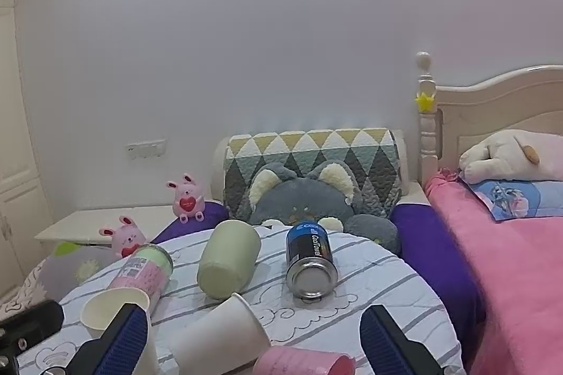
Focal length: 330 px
how wide would u say the pale green roll at (226, 266) is
(Unit: centimetres)
Side to side, the width of the pale green roll at (226, 266) is about 7.3 centimeters.

Say the depth of the pale green roll at (226, 266). (Unit: centimetres)
From where the picture was taken, the pale green roll at (226, 266) is about 40.7 centimeters away.

Estimate the camera's range to the white paper cup at (97, 313). (Unit: centimetres)
The estimated depth of the white paper cup at (97, 313) from the camera is 30.1 centimeters.

Looking at this picture, how long is the pale green roll at (226, 266)? (Unit: centimetres)
The maximum extent of the pale green roll at (226, 266) is roughly 11.7 centimeters.

